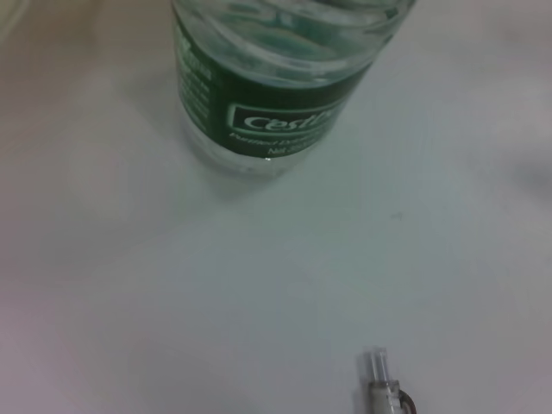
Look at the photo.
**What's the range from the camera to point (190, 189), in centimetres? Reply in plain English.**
The distance between the lens and point (190, 189) is 20.4 cm.

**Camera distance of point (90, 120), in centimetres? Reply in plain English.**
From the viewpoint of this photo, point (90, 120) is 20.6 cm away.

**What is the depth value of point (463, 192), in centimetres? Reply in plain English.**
In this image, the depth of point (463, 192) is roughly 21.7 cm.

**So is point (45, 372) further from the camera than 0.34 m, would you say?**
no

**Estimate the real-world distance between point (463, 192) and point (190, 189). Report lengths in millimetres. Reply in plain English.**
The Euclidean distance from point (463, 192) to point (190, 189) measures 111 mm.

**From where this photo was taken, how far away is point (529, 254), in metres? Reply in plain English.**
In camera coordinates, point (529, 254) has a depth of 0.214 m.

